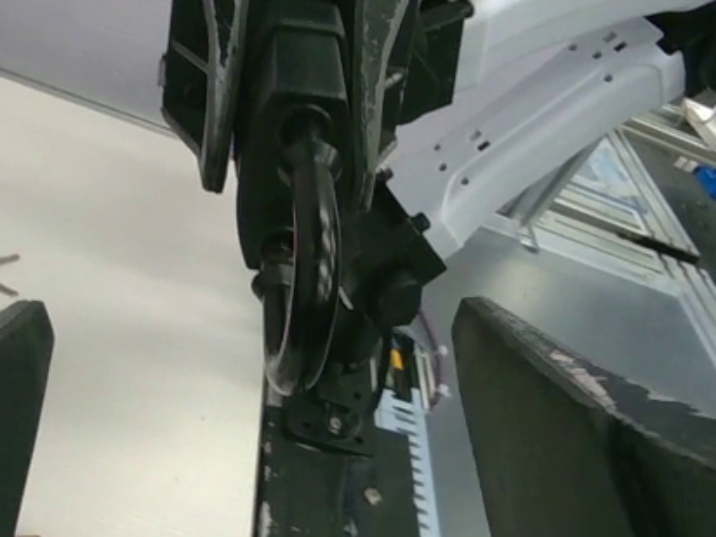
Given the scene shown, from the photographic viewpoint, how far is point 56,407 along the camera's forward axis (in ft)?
1.50

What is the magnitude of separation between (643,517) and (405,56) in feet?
0.62

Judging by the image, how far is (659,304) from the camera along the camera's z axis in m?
0.92

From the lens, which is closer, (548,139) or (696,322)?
(548,139)

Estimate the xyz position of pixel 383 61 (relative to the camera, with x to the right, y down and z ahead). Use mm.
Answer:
(6, -54, 196)

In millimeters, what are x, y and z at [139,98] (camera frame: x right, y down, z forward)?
(-233, -181, 771)

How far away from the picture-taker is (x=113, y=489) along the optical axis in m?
0.44

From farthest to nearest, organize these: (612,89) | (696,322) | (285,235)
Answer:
(696,322) → (612,89) → (285,235)

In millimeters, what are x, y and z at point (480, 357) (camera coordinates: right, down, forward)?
(19, 14, 125)

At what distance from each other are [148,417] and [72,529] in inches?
3.56

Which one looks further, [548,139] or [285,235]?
[548,139]

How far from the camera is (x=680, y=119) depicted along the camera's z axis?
1.41m

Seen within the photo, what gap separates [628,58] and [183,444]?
37.0cm

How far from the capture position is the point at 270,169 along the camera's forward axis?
0.554 ft

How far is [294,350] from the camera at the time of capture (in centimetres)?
13.6

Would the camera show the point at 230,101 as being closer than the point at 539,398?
No

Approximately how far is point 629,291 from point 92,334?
0.64 metres

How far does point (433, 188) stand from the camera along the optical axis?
1.662 feet

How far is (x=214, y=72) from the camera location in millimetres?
181

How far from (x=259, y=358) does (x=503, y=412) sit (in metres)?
0.46

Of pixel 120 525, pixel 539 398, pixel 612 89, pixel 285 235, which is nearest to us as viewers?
pixel 539 398

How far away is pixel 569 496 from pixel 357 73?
0.13 metres

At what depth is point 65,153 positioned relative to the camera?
625mm
